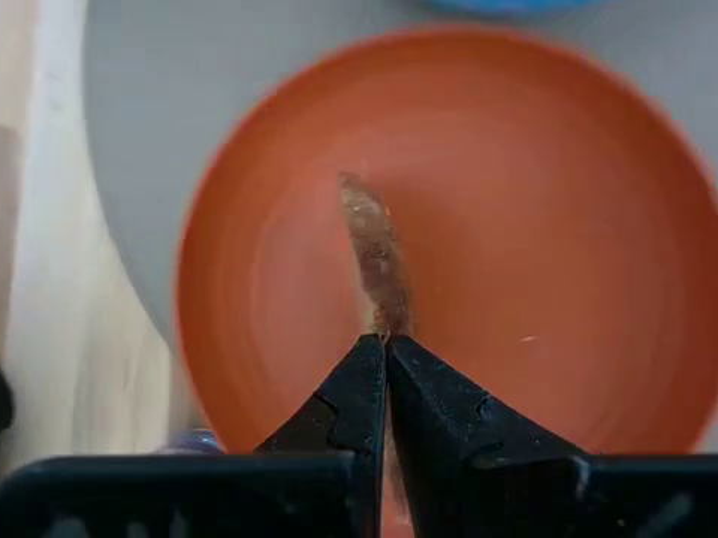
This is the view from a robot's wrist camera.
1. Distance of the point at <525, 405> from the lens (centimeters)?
The depth is 19.3 cm.
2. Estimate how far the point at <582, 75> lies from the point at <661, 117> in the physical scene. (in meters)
Roughly 0.027 m.
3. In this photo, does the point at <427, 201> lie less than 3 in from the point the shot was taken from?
No
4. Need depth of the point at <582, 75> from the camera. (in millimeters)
The camera is 158 mm from the point at <582, 75>.
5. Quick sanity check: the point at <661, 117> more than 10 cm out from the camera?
Yes
